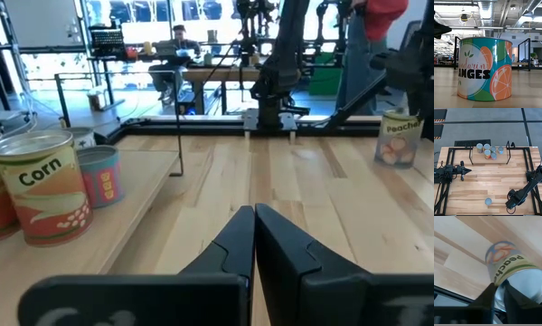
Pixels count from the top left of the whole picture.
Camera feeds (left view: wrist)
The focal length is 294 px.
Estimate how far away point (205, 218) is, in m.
0.401
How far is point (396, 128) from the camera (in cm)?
50.6
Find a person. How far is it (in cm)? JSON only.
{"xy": [174, 41], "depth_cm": 335.3}
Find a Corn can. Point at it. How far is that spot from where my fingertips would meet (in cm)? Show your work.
Where the fingertips would meet: pixel (252, 217), depth ≈ 11.0 cm
Corn can: pixel (36, 185), depth ≈ 26.3 cm
Forward = object depth − fingertip depth = 26.3 − 11.0 = 15.3 cm
Right of the fingertips ≈ -18.1 cm
Down from the fingertips ≈ -0.2 cm
Straight-line distance = √(forward² + right² + down²) = √(15.3² + (-18.1)² + (-0.2)²) = 23.7 cm
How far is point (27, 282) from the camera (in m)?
0.248
